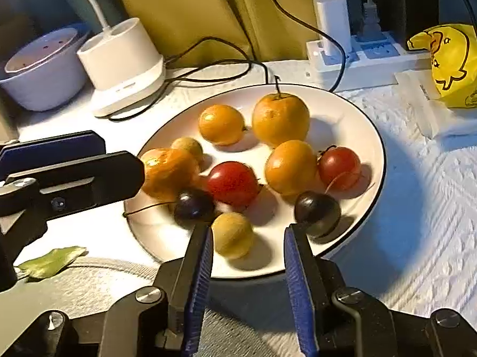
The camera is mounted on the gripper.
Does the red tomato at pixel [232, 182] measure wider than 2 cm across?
Yes.
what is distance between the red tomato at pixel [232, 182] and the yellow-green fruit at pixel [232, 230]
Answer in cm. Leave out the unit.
3.5
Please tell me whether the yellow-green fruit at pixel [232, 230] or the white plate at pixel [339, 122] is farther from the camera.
white plate
